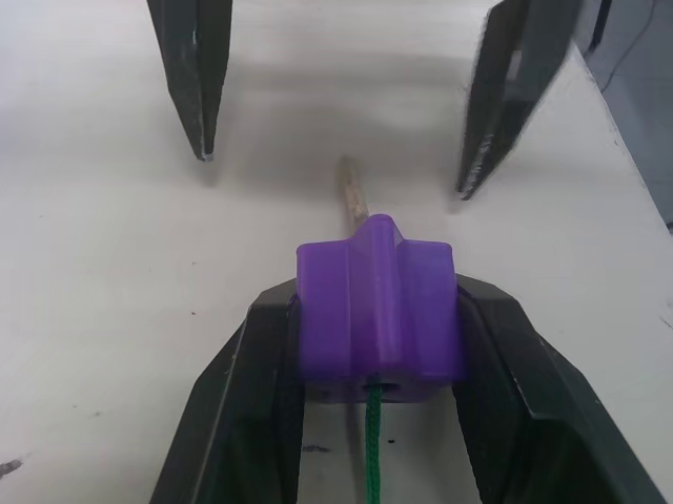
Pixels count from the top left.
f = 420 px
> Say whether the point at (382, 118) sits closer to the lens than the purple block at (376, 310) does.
No.
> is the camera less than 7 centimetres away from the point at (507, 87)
No.
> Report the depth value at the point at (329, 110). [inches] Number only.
5.4
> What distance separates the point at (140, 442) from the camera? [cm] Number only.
8.2
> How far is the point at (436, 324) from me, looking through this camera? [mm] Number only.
77
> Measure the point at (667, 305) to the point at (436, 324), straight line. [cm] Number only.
7.3
